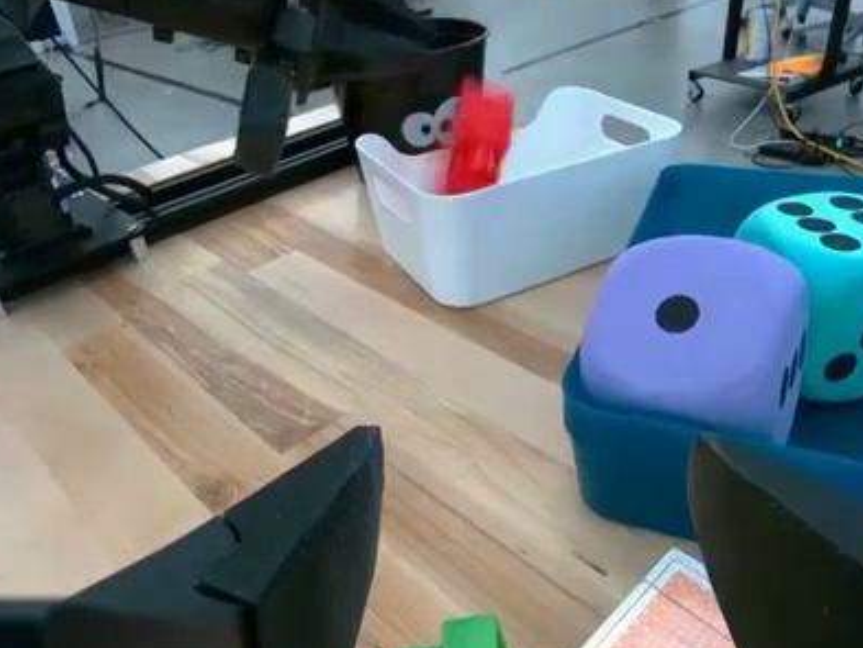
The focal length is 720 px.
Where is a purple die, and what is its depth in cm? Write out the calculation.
Location: (697, 324)
Edge pixels: (595, 304), (802, 351)
Span in pixels = √((802 - 595)² + (351 - 304)²) = 212 px
Real span ≈ 8.6 cm
Distance from the camera = focal length × real span / span in pixels = 720 × 8.6 / 212 = 29.2 cm
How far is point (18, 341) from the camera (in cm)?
46.5
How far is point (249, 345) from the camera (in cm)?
44.3
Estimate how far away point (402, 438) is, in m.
0.365
